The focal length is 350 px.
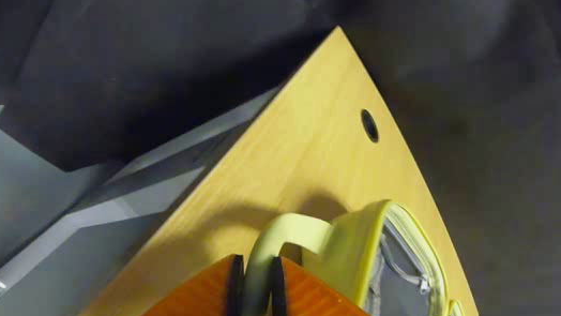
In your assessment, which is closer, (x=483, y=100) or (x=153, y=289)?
(x=153, y=289)

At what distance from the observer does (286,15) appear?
0.571 metres

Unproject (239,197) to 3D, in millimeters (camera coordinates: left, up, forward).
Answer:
(29, -32, 238)

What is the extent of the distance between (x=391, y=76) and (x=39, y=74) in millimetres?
762

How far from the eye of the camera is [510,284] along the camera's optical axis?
799 mm

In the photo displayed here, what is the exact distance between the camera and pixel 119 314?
13.6 centimetres

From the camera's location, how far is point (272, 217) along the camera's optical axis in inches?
10.12

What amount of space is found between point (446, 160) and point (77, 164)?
98.6cm

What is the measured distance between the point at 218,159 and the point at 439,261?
0.288 meters

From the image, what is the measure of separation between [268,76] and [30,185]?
0.768 m

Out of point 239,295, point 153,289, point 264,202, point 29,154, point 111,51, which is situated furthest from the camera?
point 29,154

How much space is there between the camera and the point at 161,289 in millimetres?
160

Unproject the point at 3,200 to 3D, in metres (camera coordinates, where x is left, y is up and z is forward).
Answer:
(0.762, -0.170, 0.725)

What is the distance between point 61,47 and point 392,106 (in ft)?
2.287

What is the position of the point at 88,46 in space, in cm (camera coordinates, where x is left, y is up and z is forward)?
(38.6, 24.3, 57.4)

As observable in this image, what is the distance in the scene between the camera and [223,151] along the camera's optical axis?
24.7cm

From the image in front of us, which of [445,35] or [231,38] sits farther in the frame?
[231,38]

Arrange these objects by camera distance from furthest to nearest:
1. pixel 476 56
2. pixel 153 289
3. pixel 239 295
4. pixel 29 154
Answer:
pixel 29 154 → pixel 476 56 → pixel 153 289 → pixel 239 295

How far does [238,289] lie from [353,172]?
0.314m

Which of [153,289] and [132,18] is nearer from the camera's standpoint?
[153,289]

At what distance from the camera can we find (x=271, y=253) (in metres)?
0.166

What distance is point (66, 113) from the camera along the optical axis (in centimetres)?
72.2

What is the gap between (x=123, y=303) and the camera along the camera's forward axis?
0.461 ft
